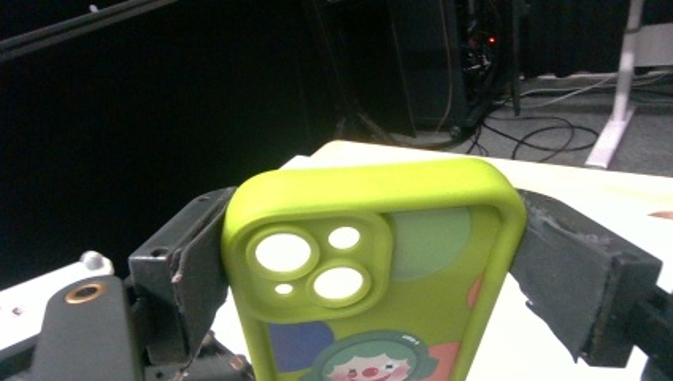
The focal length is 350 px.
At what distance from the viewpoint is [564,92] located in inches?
70.66

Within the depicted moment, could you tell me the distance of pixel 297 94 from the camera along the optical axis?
1.47 metres

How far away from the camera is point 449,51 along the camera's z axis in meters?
1.45

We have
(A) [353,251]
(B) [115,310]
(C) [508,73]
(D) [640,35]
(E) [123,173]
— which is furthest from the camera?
(C) [508,73]

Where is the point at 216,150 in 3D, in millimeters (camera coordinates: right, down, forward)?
(-416, -138, 1202)

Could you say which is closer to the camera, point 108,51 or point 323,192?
point 323,192

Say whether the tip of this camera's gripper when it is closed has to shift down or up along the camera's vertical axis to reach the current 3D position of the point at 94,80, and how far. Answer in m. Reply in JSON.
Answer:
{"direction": "up", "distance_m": 0.294}

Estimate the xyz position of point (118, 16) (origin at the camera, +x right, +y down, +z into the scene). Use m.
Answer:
(-0.591, -0.470, 0.928)

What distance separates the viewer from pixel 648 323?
6.2 cm

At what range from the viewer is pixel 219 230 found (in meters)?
0.08

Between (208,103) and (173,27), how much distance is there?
24.3cm

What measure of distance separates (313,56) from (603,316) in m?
1.57

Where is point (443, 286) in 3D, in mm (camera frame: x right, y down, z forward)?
(28, 25, 89)

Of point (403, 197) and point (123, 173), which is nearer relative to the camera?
point (403, 197)

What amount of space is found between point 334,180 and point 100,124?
1075mm

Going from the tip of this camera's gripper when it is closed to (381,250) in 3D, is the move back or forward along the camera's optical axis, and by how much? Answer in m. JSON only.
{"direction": "back", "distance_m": 0.033}

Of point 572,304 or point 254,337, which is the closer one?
point 572,304

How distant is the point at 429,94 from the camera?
1.60 meters

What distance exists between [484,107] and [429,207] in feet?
6.27

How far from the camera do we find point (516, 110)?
5.153 ft

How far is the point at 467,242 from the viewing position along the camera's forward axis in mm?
83

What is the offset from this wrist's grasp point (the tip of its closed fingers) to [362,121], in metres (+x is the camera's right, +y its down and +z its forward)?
(0.119, -0.333, 1.541)

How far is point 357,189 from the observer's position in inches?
2.97

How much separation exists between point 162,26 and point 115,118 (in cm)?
30.4

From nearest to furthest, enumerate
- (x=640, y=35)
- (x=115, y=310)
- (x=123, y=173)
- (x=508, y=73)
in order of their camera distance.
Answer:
1. (x=115, y=310)
2. (x=123, y=173)
3. (x=640, y=35)
4. (x=508, y=73)

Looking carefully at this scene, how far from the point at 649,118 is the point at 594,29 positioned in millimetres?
554

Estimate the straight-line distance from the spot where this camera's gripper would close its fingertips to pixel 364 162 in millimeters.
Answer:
503
